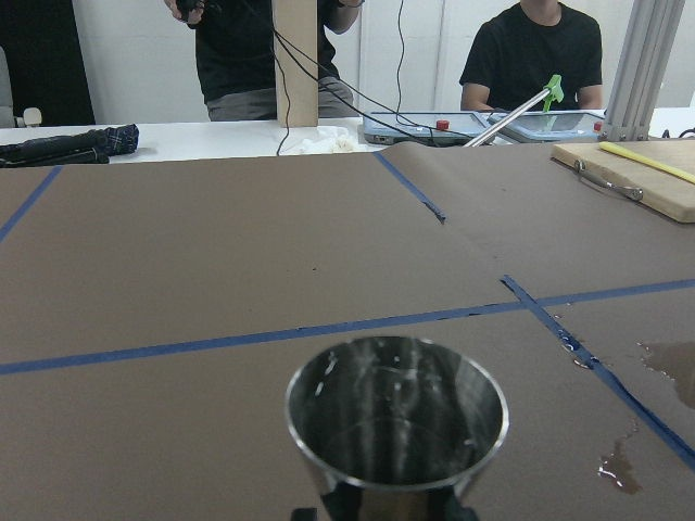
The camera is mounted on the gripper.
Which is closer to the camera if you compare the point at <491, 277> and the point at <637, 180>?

the point at <491, 277>

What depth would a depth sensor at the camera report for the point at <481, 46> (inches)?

69.6 inches

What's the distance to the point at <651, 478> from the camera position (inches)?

9.2 inches

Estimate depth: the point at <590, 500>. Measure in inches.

8.8 inches

